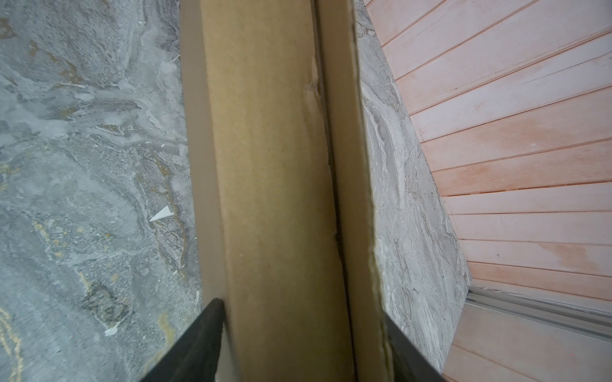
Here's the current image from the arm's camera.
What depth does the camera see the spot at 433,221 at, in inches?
19.0 in
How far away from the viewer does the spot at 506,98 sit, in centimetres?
36.2 cm
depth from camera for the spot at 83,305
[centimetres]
16.8 cm
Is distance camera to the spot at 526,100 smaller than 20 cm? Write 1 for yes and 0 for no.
0
